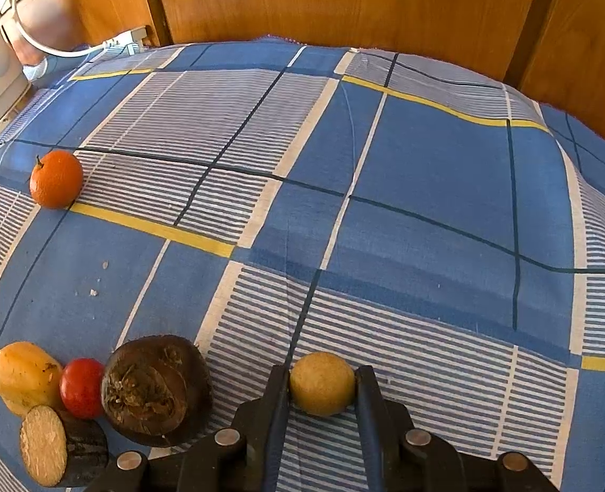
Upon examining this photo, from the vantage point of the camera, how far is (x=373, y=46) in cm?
27.1

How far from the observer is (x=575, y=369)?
0.11m

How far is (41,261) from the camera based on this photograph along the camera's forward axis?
15.6 cm

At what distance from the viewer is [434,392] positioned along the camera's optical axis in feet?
0.37

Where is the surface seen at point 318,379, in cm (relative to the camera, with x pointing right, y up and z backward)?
(0.5, -4.5, -10.4)

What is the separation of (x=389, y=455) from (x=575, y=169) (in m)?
0.20

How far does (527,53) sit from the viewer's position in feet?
0.68

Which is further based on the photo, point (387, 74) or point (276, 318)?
point (387, 74)

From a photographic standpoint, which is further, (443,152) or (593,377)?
(443,152)

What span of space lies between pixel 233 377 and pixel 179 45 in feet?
1.11

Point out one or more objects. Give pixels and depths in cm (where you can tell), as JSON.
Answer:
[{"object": "yellow fruit", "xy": [25, 376]}, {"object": "red tomato", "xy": [82, 387], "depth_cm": 9.9}, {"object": "dark brown fruit", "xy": [157, 389], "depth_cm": 9.7}, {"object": "small tan round fruit", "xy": [322, 384], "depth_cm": 10.4}]

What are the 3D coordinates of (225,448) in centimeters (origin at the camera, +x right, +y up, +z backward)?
(-2.0, -4.9, -6.8)

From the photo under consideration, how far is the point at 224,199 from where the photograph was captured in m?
0.17

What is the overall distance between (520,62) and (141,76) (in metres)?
0.35

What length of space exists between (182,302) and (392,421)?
10.2 centimetres

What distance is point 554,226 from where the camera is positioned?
0.14 m

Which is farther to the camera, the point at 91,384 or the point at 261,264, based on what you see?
the point at 261,264

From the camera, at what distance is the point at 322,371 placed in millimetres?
106
